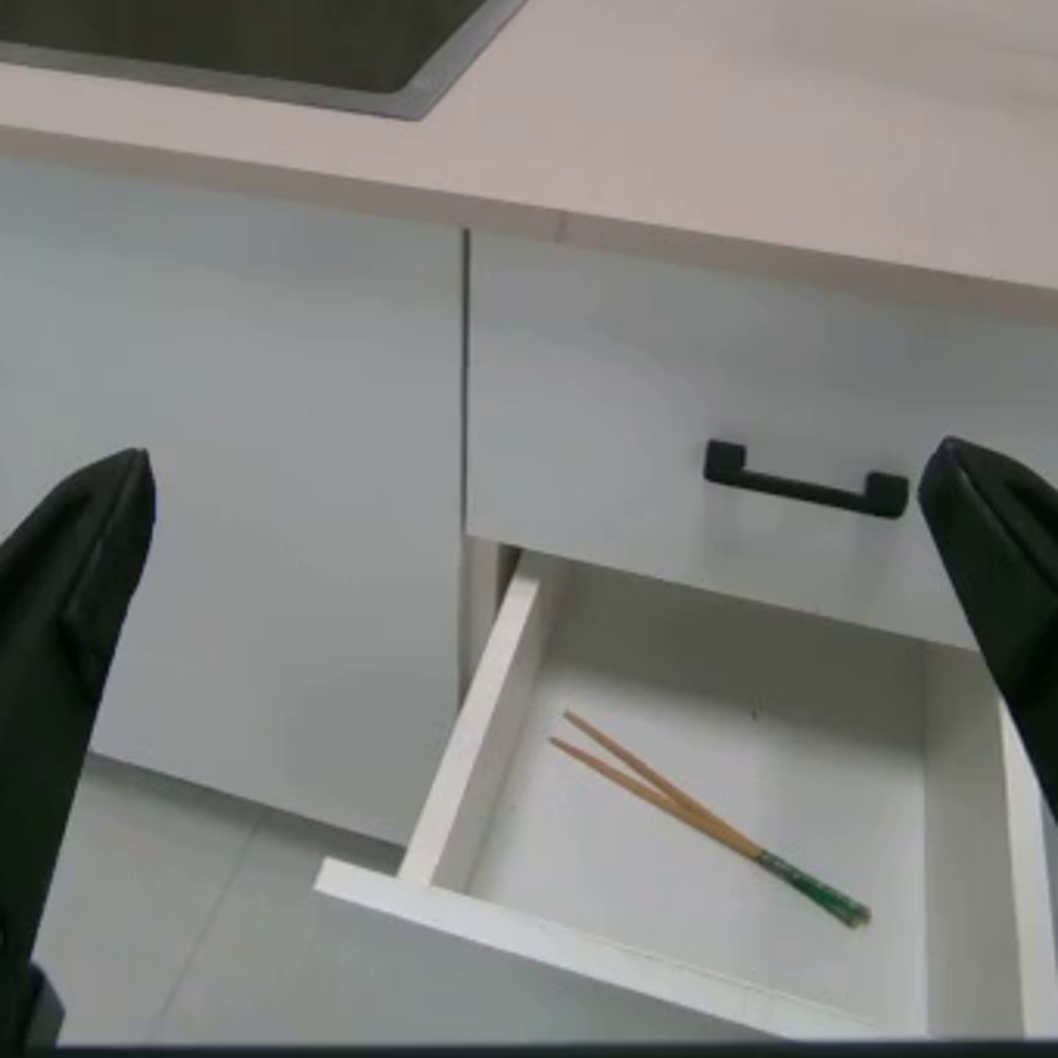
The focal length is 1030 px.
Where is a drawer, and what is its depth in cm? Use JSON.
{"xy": [826, 726], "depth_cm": 75.2}
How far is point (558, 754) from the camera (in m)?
0.734
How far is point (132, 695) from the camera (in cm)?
89.3
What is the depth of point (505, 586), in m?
0.699
